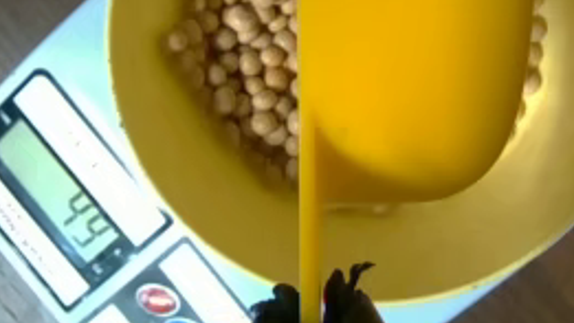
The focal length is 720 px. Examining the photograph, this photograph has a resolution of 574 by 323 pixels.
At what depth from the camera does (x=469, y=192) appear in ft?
0.63

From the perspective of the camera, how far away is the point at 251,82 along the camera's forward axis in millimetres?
193

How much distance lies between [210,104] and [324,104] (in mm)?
107

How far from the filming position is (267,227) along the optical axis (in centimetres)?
18.5

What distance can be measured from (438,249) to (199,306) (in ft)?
0.31

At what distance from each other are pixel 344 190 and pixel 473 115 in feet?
0.06

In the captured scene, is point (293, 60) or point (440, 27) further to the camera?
point (293, 60)

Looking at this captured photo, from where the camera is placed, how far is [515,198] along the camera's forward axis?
6.86 inches

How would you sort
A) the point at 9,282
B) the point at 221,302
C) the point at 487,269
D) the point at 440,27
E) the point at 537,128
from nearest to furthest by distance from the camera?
the point at 440,27, the point at 487,269, the point at 537,128, the point at 221,302, the point at 9,282

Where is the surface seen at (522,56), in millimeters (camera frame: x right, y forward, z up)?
(31, 91, 14)

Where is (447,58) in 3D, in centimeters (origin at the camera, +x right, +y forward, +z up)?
(2.0, 8.6, 1.3)

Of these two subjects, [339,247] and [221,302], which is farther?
[221,302]

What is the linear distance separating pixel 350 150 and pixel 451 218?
0.10 m

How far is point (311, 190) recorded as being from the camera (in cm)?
8.8

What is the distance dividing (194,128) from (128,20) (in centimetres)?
3.4

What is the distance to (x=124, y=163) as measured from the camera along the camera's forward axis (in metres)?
0.23

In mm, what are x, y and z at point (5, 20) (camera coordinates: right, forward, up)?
(-101, 253, 51)

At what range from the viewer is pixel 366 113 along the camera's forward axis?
0.290ft

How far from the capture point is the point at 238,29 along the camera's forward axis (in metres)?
0.19

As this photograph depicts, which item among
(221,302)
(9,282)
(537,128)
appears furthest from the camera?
(9,282)

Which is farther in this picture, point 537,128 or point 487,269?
point 537,128

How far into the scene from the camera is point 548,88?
183 millimetres

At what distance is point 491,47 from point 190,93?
112 mm
